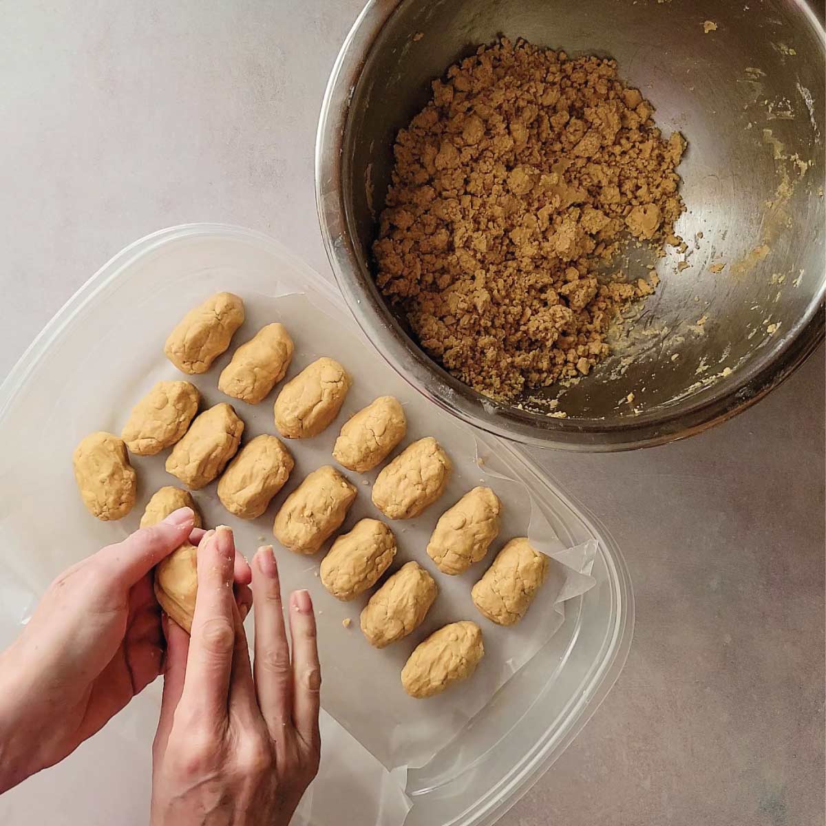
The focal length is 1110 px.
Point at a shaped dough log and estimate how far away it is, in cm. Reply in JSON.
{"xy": [465, 531], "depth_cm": 52.3}
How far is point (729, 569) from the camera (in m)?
0.558
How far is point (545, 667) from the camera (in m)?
0.546
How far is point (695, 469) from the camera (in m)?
0.556
